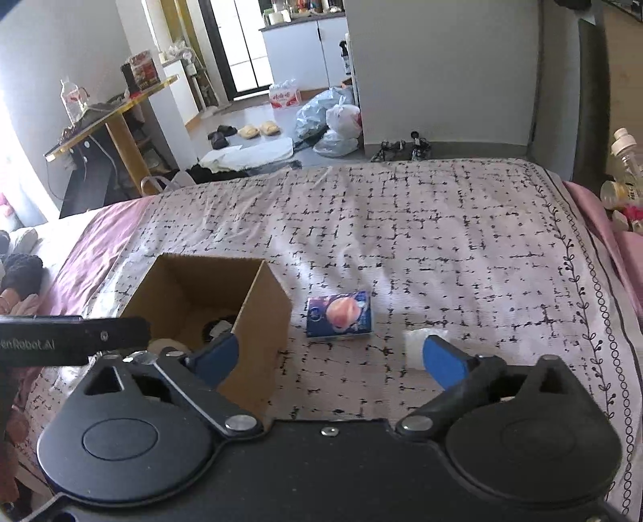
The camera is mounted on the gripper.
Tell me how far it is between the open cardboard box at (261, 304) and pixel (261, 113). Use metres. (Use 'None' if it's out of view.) The distance from the open cardboard box at (261, 304) to pixel (261, 113) is 2.57 metres.
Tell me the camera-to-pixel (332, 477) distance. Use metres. Pixel (332, 477) sits 0.04 metres from the camera.
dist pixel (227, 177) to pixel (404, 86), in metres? The straight-line distance between pixel (227, 177) and pixel (404, 86) is 1.03 metres.
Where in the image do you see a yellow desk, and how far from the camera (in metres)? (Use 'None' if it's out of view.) (108, 116), 0.60 metres
